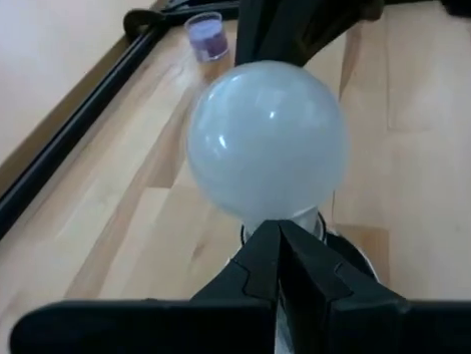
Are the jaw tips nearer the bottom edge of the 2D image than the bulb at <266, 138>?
Yes
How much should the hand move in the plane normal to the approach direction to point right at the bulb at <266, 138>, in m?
Left by 0.004m and up by 0.029m
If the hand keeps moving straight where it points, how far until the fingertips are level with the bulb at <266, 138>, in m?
0.016m
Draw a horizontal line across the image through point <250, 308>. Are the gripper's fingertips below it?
No
